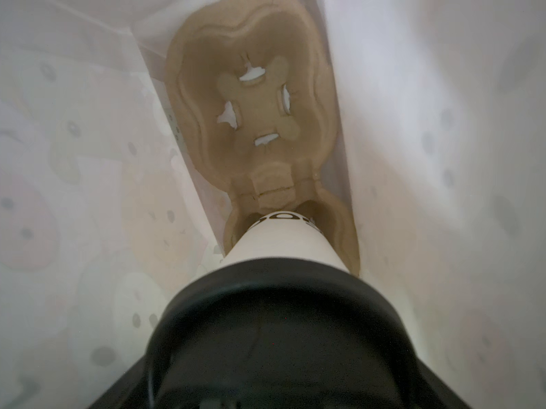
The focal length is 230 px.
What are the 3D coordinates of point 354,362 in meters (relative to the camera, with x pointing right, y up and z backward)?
(0.021, -0.038, -0.056)

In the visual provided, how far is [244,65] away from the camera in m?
0.14

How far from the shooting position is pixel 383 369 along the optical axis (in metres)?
0.06

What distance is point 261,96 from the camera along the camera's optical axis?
0.15 metres

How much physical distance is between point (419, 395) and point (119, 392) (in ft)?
0.26

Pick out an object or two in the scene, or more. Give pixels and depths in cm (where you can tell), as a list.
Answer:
- black sip lid [277,318]
- takeout coffee [283,244]
- brown pulp carrier [252,106]: 15.9 cm

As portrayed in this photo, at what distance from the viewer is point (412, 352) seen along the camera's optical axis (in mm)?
63

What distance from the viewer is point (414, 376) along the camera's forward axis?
0.202 feet

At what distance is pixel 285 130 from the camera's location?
6.42 inches

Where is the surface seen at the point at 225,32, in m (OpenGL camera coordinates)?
(-0.026, 0.088, -0.131)

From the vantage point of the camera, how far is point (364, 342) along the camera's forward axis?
6.2cm

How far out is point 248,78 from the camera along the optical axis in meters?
0.15
